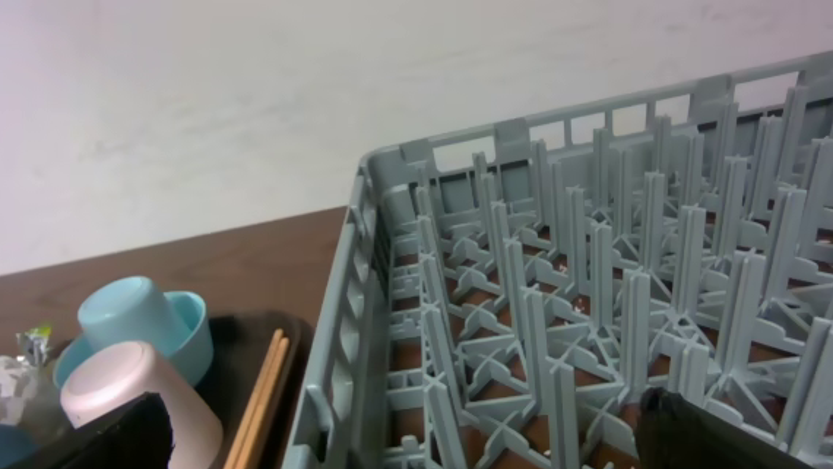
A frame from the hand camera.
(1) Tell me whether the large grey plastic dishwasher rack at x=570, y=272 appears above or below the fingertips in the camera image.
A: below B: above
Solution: B
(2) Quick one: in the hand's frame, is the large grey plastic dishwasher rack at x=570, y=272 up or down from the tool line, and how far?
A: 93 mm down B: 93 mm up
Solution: A
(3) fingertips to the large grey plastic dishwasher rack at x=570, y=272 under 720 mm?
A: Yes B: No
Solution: A
